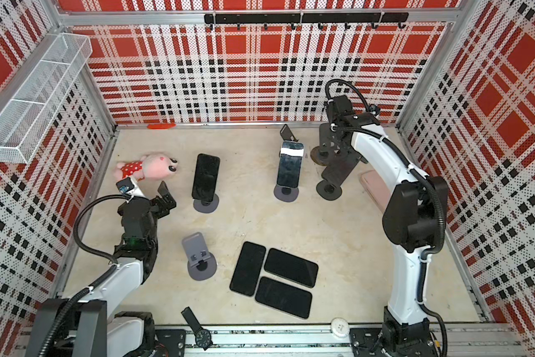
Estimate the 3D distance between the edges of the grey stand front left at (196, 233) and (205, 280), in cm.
14.8
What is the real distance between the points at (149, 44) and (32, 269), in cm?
73.7
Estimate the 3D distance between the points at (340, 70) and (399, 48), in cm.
19.6
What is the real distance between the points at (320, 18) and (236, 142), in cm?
52.8
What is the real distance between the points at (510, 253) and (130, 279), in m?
0.912
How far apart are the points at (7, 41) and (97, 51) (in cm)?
29.0
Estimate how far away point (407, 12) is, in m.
0.888
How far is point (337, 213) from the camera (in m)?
0.989
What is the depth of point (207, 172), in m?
0.929
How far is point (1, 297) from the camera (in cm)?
71.1
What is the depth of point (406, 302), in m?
0.622
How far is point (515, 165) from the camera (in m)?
0.753
